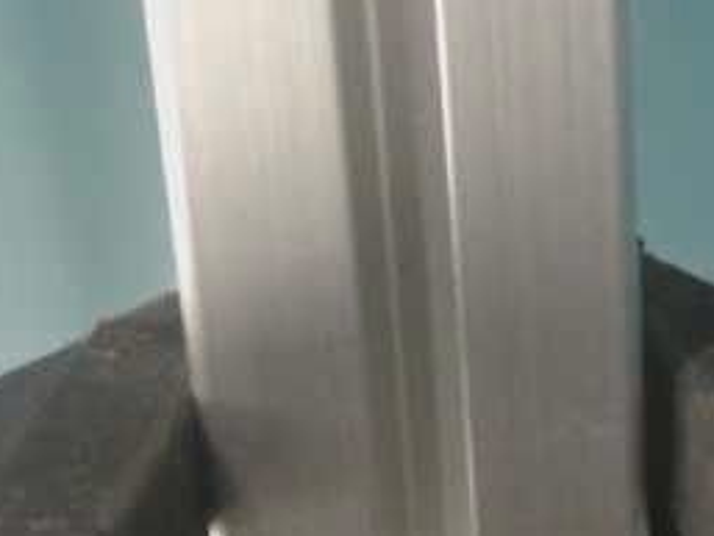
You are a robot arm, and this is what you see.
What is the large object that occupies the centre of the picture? A grooved, silver-coloured metal rail or bar
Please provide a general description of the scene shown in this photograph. A silver-coloured, brushed metal piece with lengthwise grooves runs from the top to the bottom of the view. Dark shapes, apparently the fingers of the gripper, appear at the lower left and lower right. The background is a plain, blurry blue-green.
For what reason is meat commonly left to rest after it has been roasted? Resting allows the meat to retain more of its juices when it is carved.
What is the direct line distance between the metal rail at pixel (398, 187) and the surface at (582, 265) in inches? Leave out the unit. 0.5
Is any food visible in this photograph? No, none is visible.
